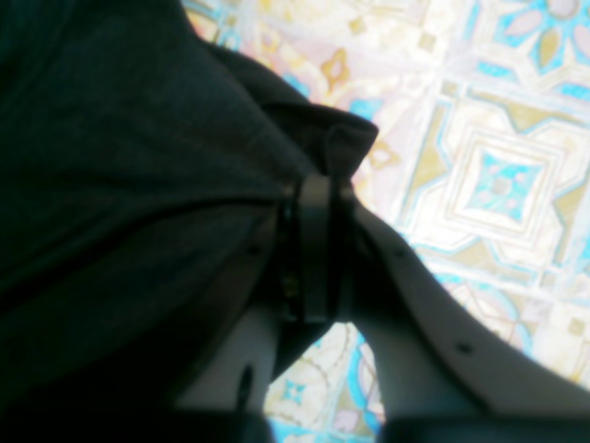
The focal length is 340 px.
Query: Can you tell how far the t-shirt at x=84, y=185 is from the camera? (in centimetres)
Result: approximately 15.1 centimetres
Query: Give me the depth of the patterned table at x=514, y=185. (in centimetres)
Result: approximately 15.0 centimetres
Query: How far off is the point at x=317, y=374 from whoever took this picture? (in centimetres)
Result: approximately 15.6 centimetres
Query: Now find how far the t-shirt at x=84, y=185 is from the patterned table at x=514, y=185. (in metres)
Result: approximately 0.192 metres
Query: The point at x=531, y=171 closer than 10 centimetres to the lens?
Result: nope
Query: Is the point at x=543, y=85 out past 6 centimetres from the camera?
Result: yep
